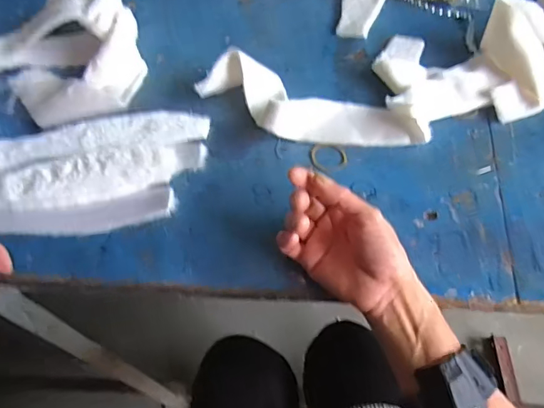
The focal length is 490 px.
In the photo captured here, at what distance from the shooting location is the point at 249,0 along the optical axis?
2.132ft

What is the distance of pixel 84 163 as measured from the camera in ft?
1.636

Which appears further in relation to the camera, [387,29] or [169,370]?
[169,370]

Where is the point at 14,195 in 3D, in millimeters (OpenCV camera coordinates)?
(-248, -9, 493)

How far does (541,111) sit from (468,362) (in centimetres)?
28.4

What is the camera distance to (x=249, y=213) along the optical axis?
1.544 feet

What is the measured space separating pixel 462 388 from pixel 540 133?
293 millimetres

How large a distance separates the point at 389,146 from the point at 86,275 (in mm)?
311

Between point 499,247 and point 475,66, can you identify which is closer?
point 499,247

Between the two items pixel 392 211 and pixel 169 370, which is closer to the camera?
pixel 392 211

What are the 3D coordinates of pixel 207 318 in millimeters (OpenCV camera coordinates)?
(-142, 257, 1122)

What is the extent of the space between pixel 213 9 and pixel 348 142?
11.56 inches

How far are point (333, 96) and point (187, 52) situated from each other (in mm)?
197

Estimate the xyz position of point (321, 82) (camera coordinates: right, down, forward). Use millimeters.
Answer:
(58, -140, 557)

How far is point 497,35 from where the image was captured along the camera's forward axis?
513 mm

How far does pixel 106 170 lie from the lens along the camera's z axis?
0.489 meters

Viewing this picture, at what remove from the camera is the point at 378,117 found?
0.500 meters

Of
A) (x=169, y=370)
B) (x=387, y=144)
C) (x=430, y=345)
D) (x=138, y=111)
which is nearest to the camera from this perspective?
(x=430, y=345)

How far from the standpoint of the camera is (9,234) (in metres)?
0.481

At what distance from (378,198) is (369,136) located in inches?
2.86

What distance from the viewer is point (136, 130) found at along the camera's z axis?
0.522 metres

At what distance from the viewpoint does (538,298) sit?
0.387 m

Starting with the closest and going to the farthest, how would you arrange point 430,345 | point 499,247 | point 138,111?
point 430,345 → point 499,247 → point 138,111
